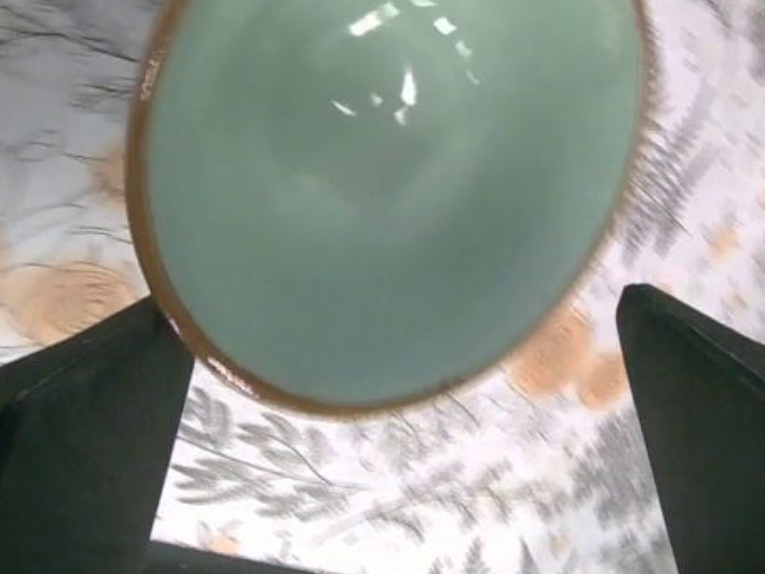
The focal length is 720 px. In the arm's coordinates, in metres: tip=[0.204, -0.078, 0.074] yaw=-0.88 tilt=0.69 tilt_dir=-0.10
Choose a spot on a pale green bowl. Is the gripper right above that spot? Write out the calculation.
Pale green bowl: pixel (392, 102)
Spot straight below the gripper: (381, 260)
Error right in the picture ≈ 0.008 m
Error up in the picture ≈ 0.033 m
Picture right, in the arm's axes = (cos(yaw), sin(yaw)) = (cos(-0.88), sin(-0.88)) = (0.637, -0.771)
Picture up, in the arm's axes = (-sin(yaw), cos(yaw)) = (0.771, 0.637)
Move = error right * picture right + error up * picture up = 0.008 * (0.637, -0.771) + 0.033 * (0.771, 0.637) = (0.031, 0.015) m
New position = tip + move = (0.204, -0.078) + (0.031, 0.015) = (0.235, -0.063) m
Distance to move = sqrt(0.031^2 + 0.015^2) = 0.034 m
Lined up (within 0.02 m)? 0.034 >= 0.02, so no
